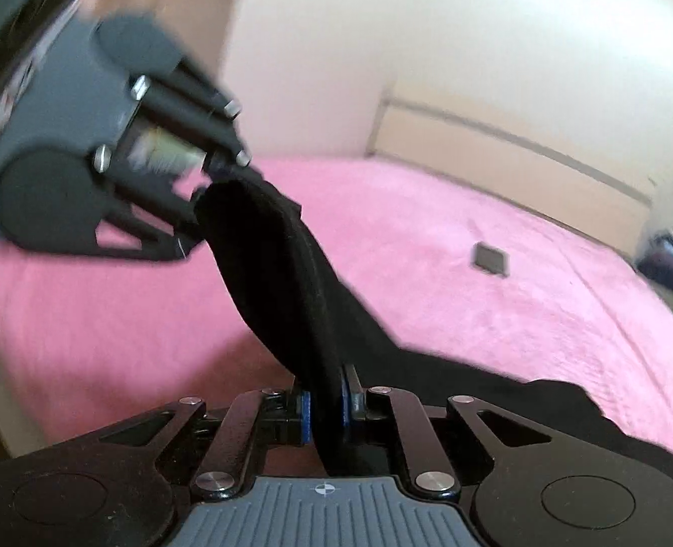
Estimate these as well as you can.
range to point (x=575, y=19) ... 1296 millimeters.
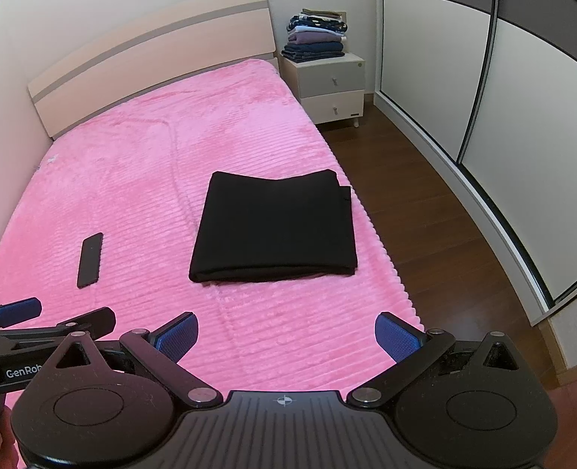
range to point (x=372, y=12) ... 1263 millimeters.
